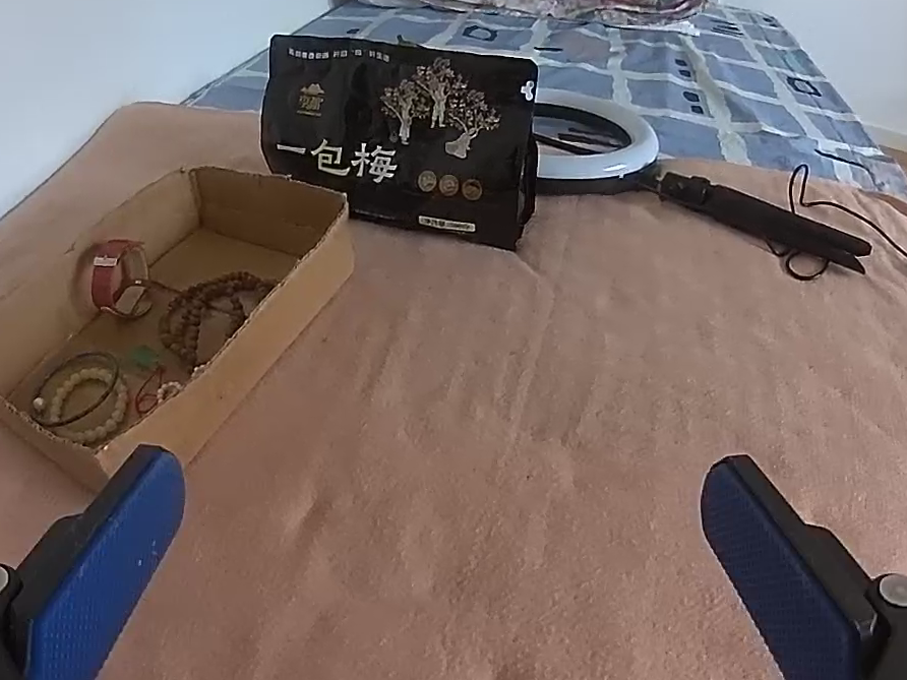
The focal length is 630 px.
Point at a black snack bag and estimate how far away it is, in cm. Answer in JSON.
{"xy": [423, 137], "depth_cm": 49.1}
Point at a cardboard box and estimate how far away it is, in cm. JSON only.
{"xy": [203, 225], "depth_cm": 51.6}
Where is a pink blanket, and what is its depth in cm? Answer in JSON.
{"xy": [440, 628], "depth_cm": 25.8}
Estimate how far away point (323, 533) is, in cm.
29.9
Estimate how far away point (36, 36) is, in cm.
54.7
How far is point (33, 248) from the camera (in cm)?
50.3
